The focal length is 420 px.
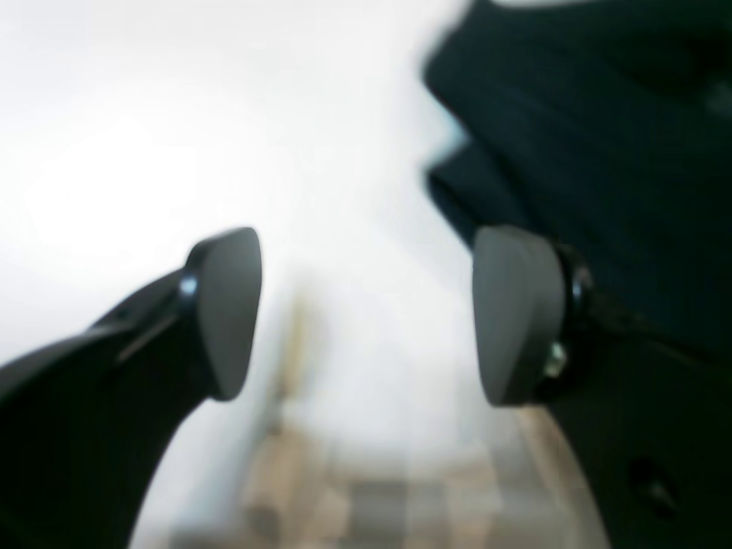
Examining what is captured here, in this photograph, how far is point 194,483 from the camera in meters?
0.145

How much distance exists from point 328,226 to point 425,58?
0.282ft

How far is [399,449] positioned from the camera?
0.157m

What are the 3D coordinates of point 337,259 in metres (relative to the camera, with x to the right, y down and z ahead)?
(-0.011, -0.006, 0.162)

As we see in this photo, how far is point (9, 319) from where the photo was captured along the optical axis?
0.132m

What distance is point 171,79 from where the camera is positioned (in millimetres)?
155

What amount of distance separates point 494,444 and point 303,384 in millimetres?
80

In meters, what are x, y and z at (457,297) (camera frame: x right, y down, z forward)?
(0.037, 0.009, 0.167)

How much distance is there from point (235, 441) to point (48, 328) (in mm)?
72

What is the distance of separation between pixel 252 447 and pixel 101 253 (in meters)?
0.085

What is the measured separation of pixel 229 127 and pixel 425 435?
14.1 centimetres

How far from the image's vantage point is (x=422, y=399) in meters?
0.161

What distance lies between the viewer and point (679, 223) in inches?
7.39

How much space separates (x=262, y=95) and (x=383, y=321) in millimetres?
101

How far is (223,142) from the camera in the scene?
0.159 m

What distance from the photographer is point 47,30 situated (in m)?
0.145

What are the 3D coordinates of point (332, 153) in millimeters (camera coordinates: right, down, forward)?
(-14, -49, 169)

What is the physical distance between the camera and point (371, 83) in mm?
176
